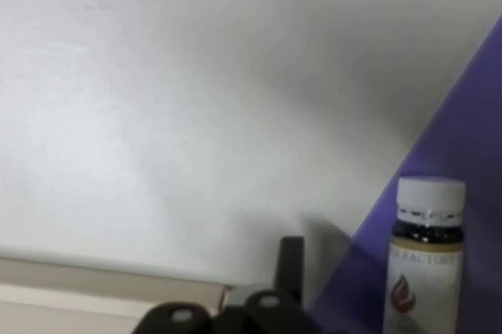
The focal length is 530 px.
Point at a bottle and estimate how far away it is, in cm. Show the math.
Pixel: (425, 300)
Edge pixels: (386, 277), (460, 284)
Size in pixels = sqrt((460 - 386)**2 + (284 - 277)**2) = 74 px
Physical size ~ 2.3 cm
Depth = focal length * physical size / size in pixels = 530 * 2.3 / 74 = 16.5 cm
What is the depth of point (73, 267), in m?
0.184
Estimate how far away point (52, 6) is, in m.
0.170
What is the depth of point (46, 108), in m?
0.175
